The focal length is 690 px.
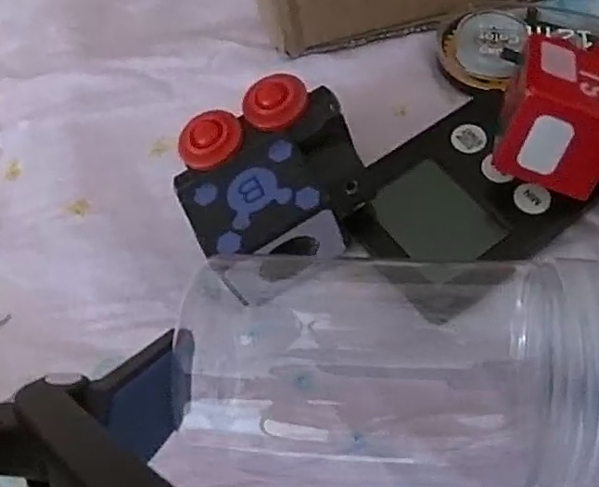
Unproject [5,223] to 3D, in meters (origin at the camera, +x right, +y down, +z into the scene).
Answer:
(-0.099, -0.005, 0.218)

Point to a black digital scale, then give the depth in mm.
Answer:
(442, 202), 194 mm

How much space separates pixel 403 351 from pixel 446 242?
0.07 metres

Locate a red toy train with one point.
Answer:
(573, 120)

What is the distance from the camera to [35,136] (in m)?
0.23

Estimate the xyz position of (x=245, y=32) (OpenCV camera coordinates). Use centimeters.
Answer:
(-2.1, -7.8, 24.8)

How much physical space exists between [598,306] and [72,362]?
0.14 m

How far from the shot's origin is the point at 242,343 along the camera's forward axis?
0.435ft

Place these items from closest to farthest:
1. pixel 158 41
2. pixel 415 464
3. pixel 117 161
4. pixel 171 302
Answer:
pixel 415 464, pixel 171 302, pixel 117 161, pixel 158 41

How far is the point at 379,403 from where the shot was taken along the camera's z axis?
0.13 meters

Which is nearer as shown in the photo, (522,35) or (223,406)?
(223,406)

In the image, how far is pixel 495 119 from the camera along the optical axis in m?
0.20

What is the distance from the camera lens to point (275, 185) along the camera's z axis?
17.7 cm

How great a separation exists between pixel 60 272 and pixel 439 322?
0.421ft

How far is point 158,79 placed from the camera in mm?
242

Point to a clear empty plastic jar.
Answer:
(398, 369)

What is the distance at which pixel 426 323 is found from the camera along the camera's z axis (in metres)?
0.13

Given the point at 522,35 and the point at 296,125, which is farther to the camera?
the point at 522,35

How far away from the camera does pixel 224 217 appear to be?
0.18 meters
